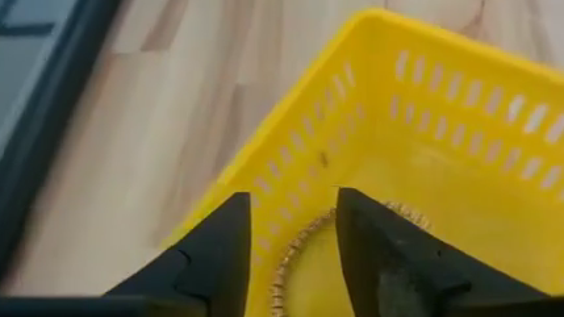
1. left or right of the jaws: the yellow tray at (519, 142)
right
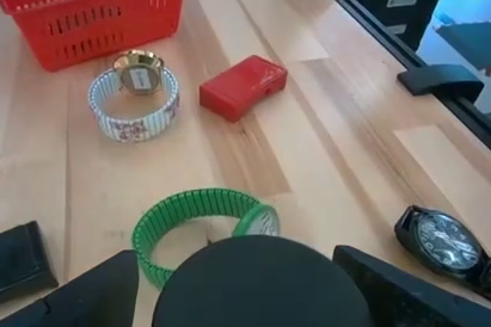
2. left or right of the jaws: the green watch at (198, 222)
left
